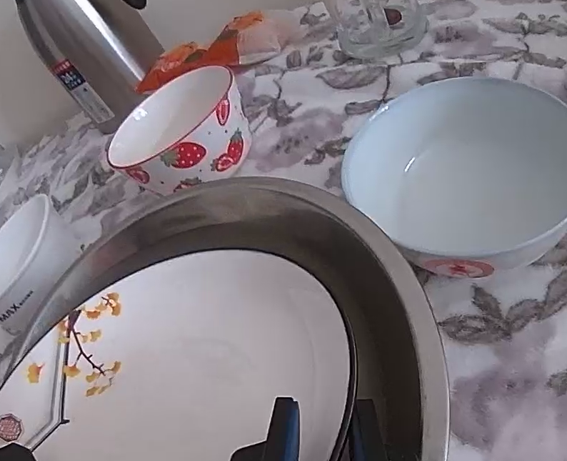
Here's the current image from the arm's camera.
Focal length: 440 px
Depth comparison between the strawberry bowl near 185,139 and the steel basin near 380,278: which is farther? the strawberry bowl
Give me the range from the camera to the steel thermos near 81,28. 16.7 inches
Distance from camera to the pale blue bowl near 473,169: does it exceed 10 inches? nope
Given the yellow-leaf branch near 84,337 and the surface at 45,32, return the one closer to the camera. the yellow-leaf branch near 84,337
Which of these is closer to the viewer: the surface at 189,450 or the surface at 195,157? the surface at 189,450
